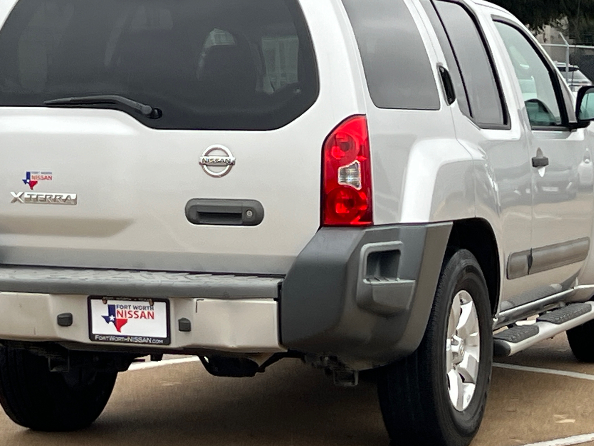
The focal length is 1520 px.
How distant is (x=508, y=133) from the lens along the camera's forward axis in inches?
259

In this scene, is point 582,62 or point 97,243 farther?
point 582,62

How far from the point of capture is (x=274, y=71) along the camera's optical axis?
544 cm

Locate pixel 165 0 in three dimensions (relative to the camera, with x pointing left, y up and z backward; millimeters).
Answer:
(487, 823, -5631)

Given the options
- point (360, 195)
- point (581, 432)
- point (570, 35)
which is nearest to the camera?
point (360, 195)

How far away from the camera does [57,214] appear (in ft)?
18.3

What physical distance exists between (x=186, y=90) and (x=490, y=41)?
1.83 meters

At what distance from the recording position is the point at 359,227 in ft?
17.4

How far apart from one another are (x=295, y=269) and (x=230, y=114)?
0.61 metres

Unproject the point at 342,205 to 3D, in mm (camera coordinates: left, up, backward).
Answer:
(-158, 60, -5290)

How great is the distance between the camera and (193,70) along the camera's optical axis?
5.48 m

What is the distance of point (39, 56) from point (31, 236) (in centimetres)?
68

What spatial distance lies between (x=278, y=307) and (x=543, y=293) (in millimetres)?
2329

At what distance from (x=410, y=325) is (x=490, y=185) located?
1.00 m

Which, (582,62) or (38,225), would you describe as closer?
(38,225)

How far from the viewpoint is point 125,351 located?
5.55 meters

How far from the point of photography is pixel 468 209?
232 inches

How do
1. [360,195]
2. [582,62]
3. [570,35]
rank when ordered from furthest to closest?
[570,35] → [582,62] → [360,195]

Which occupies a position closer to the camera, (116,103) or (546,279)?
(116,103)

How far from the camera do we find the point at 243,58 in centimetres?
546

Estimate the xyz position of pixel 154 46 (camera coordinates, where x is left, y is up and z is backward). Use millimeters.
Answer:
(520, 646, -5560)

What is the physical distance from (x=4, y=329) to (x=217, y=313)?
2.72 ft

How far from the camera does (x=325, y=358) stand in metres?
5.46
